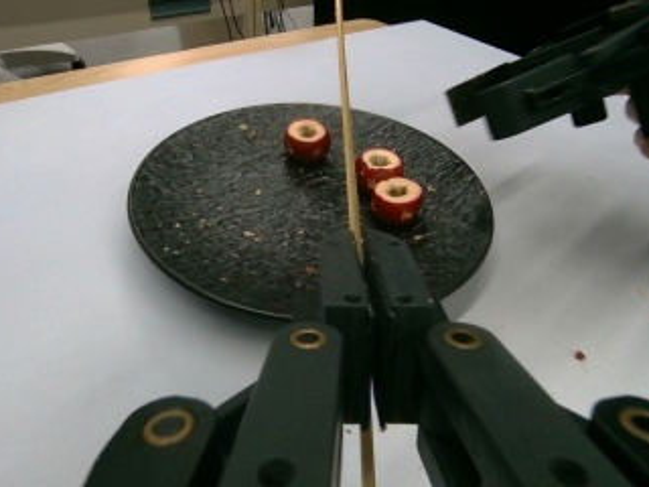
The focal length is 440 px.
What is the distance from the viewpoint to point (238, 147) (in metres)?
0.297

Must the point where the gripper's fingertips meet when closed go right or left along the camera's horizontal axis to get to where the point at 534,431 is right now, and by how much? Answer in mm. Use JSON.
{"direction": "right", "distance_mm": 17}

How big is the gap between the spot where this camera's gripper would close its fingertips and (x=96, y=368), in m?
0.135

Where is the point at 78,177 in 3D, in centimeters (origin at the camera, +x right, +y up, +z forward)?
(-16.2, 4.3, 28.2)

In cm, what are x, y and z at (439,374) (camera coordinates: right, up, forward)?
(1.7, -2.0, 6.6)

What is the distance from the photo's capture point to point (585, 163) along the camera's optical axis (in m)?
0.354

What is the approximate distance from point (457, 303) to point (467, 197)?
0.235ft

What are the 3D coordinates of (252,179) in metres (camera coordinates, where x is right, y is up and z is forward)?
(-0.046, 0.040, 0.277)

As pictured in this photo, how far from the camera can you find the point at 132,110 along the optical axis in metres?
0.353

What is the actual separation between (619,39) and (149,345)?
24.8 centimetres

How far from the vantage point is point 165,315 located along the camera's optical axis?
207 mm

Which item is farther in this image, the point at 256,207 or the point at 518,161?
the point at 518,161

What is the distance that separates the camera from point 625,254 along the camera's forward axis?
273 millimetres

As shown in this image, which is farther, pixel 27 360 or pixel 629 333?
pixel 629 333

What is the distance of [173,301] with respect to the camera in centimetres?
21.5

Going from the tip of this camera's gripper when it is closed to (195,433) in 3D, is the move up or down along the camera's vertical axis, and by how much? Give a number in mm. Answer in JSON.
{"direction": "down", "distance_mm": 18}

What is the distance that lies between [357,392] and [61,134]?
0.331 m

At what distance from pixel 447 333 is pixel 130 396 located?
15.2 cm

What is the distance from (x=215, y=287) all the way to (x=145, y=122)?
0.675ft

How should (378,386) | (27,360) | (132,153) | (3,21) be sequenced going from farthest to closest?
(3,21) > (132,153) > (27,360) > (378,386)

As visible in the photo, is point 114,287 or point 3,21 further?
point 3,21

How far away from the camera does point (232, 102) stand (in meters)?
0.379

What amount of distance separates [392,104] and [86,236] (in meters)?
0.286

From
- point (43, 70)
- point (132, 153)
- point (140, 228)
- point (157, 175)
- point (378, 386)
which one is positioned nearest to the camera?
point (378, 386)

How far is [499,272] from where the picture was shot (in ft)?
0.825

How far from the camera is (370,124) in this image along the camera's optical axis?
1.075 ft

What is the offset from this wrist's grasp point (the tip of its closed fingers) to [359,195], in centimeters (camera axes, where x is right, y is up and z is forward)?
(1.5, 3.6, 16.5)
